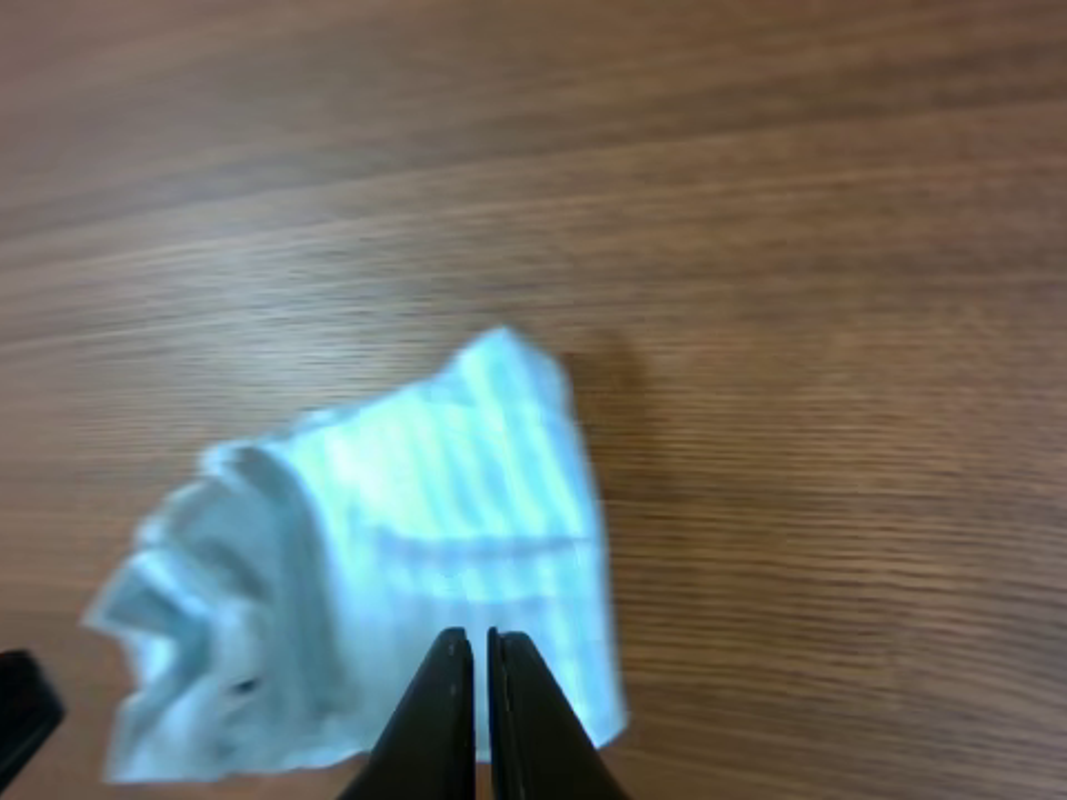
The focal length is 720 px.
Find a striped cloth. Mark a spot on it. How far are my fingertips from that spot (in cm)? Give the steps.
Where the fingertips would meet: pixel (494, 662), depth ≈ 9.5 cm
Striped cloth: pixel (392, 523), depth ≈ 21.2 cm
Forward = object depth - fingertip depth = 21.2 - 9.5 = 11.7 cm
Right of the fingertips ≈ -3.0 cm
Down from the fingertips ≈ 0.2 cm
Straight-line distance = √(forward² + right² + down²) = √(11.7² + (-3.0)² + 0.2²) = 12.1 cm
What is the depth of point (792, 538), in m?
0.189
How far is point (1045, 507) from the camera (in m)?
0.170
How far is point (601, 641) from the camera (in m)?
0.201
